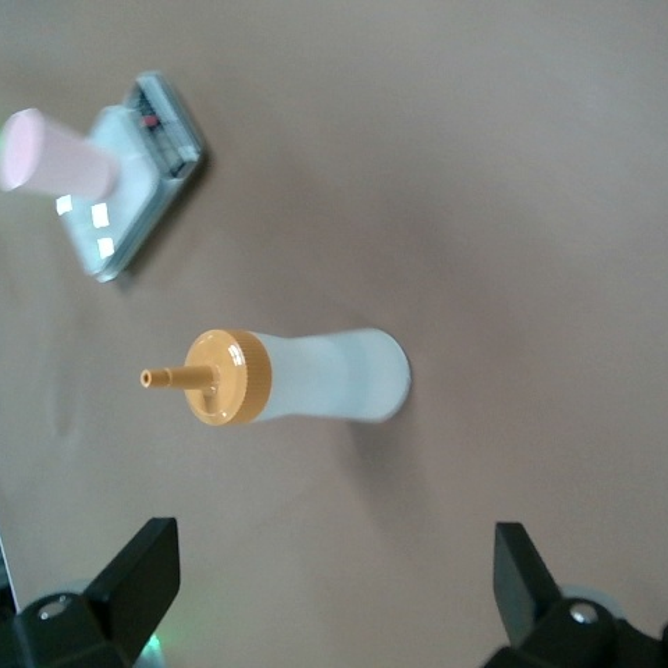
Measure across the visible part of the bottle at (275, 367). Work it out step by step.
Physical size ~ 4.7 cm
Edges: (275, 335), (275, 417)
Size in the image = 417 - 335 = 82 px
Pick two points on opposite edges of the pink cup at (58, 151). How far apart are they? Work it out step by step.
Physical size ~ 6.9 cm
Edges: (54, 195), (61, 124)
Size in the image = sqrt((61 - 54)**2 + (195 - 124)**2) = 71 px
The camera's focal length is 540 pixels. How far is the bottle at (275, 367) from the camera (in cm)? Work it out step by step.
Depth = focal length * physical size / size in the image = 540 * 4.7 / 82 = 31.0 cm
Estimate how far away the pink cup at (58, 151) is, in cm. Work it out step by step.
Depth = focal length * physical size / size in the image = 540 * 6.9 / 71 = 52.5 cm
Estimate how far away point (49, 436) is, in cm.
69.6
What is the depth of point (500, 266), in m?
0.368
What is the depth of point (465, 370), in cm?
37.8
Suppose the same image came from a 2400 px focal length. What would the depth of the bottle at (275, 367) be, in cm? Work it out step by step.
Depth = focal length * physical size / size in the image = 2400 * 4.7 / 82 = 137.6 cm
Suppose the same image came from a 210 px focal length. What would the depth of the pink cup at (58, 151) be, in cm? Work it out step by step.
Depth = focal length * physical size / size in the image = 210 * 6.9 / 71 = 20.4 cm
